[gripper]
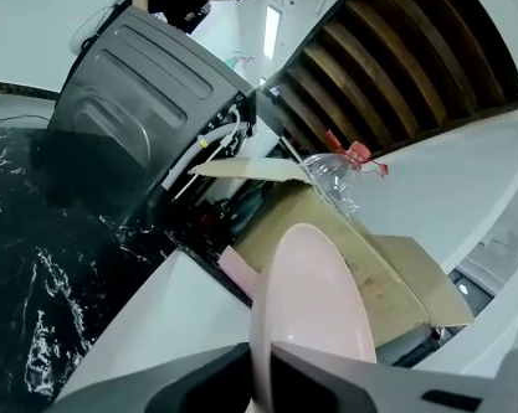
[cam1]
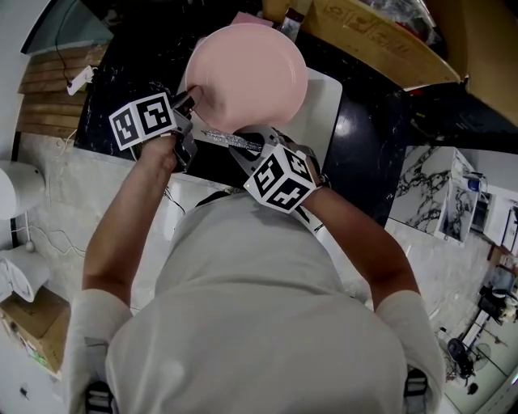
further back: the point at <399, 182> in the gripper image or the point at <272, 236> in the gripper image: the point at <399, 182> in the gripper image
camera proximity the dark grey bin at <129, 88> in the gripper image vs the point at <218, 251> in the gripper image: the point at <218, 251> in the gripper image
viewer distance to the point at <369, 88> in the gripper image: 146.8 cm
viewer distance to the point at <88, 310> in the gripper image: 9.7 cm
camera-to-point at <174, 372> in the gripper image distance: 5.4 cm
